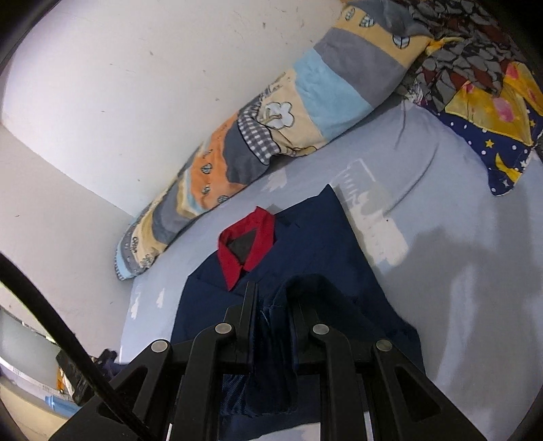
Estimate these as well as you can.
Does the jacket at [322, 237] appear closer to the camera than the collar at [234, 261] in this picture? Answer: Yes.
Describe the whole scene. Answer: A navy garment with a red neck area is spread on a pale, bluish-grey cloth surface, and dark gripper jaws reach in from the bottom of the view. A long padded strip of patchwork fabric in orange, blue, grey and cream runs along a white wall behind it. More patterned fabric, including a yellow and navy piece with stars, lies at the upper right.
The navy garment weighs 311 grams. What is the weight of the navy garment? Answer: The navy garment weighs 311 grams.
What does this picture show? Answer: A wide-angle view from a gripper's camera shows a navy garment with a red section at its neck lying on a pale sheet-like surface, with dark gripper jaws in front.
Which one is less deep in the scene, the spot at [145, 342] or the spot at [161, 244]? Answer: The spot at [145, 342].
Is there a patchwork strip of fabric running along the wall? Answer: Yes, a padded patchwork strip runs along the wall.
